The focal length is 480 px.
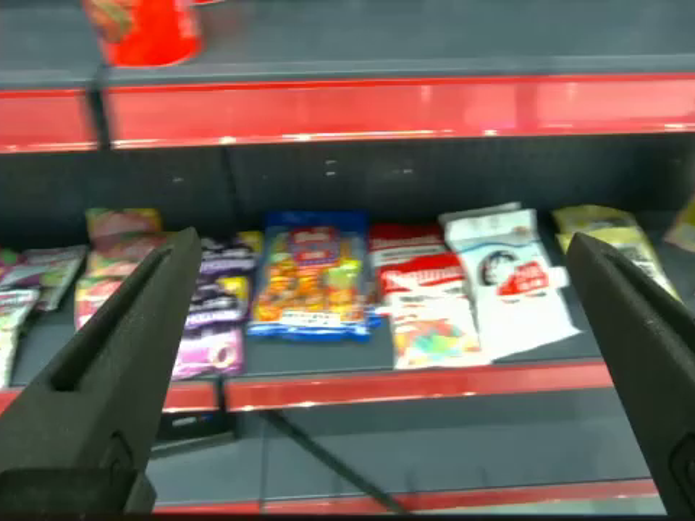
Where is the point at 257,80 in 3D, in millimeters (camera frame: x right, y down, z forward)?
(-59, -118, 315)

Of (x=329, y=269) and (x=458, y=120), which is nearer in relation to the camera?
(x=458, y=120)

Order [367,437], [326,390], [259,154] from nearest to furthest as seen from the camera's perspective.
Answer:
1. [326,390]
2. [259,154]
3. [367,437]

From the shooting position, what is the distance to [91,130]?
0.32 metres

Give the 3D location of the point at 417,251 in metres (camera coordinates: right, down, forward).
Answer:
(0.106, -0.013, 0.715)

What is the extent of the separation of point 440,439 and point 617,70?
796 millimetres

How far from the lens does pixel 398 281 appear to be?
2.180 ft

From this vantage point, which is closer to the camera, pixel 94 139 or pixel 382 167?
pixel 94 139

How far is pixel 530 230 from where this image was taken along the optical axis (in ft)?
2.38

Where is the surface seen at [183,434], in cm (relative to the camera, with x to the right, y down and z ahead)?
(-31.7, 33.9, 91.2)

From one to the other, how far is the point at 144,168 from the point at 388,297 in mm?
408

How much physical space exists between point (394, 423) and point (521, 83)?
0.79 m

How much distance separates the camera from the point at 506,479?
90.5 cm

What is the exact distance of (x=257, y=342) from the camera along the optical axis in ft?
2.08

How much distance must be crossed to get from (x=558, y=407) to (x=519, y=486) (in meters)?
0.20

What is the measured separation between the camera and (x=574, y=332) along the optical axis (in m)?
0.65

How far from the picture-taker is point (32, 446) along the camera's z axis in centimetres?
6.8

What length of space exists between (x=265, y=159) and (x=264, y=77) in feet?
1.31

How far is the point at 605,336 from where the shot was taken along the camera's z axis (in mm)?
108

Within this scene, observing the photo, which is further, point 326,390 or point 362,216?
point 362,216

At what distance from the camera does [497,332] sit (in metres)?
0.64

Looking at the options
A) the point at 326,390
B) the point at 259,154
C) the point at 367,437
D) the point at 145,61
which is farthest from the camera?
the point at 367,437

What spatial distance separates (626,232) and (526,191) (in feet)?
0.56
